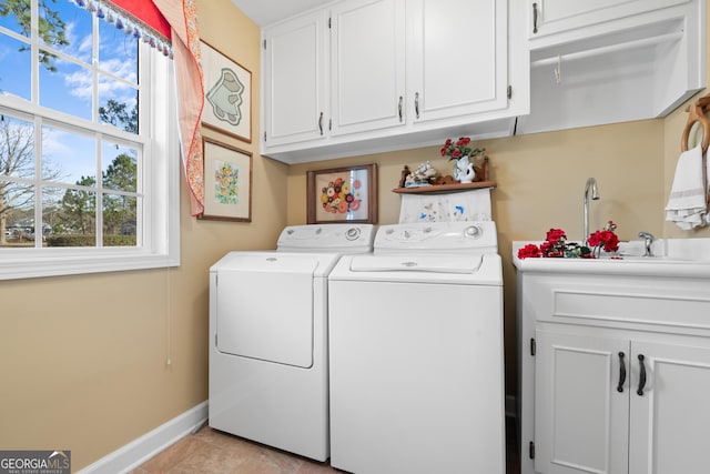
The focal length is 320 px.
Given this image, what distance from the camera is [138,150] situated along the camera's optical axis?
1.68 metres

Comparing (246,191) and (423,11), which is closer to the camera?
(423,11)

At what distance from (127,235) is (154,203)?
21 centimetres

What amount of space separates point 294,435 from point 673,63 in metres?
2.51

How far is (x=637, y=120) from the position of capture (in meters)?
1.71

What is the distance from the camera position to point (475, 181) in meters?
1.95

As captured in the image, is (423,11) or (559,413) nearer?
(559,413)

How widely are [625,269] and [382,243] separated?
1.17 metres

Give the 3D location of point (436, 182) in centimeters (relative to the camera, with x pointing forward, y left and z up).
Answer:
(206, -53, 35)

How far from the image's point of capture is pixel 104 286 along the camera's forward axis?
143 centimetres

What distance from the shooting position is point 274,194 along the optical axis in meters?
2.48

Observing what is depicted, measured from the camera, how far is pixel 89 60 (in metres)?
1.47

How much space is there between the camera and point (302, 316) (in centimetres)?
153

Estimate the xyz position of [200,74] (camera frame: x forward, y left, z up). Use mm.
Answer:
(1666, 813, 851)

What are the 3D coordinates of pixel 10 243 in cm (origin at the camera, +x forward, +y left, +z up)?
(122, 133, -3)

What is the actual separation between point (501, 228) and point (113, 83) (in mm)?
2260

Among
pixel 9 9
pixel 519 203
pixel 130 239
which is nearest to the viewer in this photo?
pixel 9 9

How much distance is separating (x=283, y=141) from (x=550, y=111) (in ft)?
5.54

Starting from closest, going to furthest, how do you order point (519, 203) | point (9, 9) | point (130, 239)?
point (9, 9), point (130, 239), point (519, 203)

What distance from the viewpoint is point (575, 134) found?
183 centimetres

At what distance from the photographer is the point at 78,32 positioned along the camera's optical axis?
1.43 meters

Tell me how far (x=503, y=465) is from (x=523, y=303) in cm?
63
